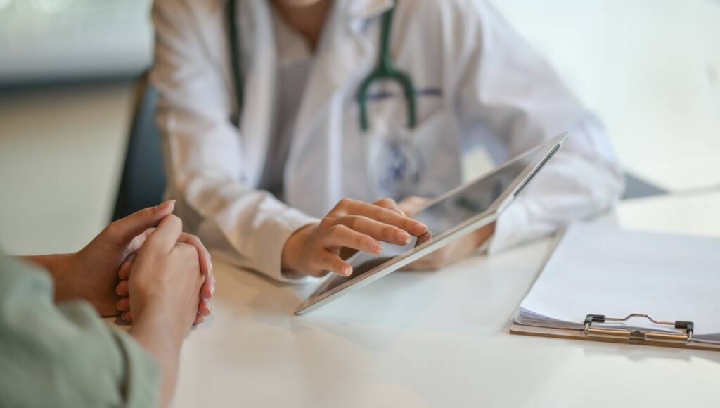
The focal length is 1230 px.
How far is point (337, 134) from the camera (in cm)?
159.8
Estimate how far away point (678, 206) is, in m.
1.519
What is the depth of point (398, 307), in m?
1.138
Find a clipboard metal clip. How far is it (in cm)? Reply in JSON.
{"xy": [638, 333], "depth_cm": 103.5}
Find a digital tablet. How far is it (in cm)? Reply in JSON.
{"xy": [442, 222], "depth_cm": 116.1}
